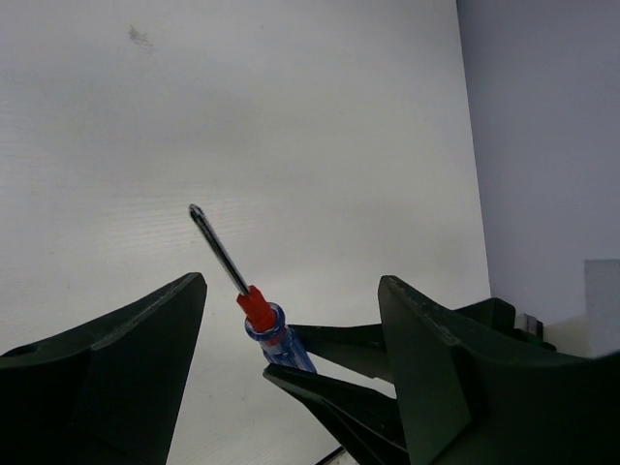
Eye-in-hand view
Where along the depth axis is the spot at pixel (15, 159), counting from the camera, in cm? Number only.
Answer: 25.3
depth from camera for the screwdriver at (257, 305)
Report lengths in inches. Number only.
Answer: 6.8
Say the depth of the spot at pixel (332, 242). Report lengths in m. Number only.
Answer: 0.451
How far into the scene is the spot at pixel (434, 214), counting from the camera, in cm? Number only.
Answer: 61.0
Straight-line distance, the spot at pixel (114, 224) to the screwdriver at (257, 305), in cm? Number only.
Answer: 17.9
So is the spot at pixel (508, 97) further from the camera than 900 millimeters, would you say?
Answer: No
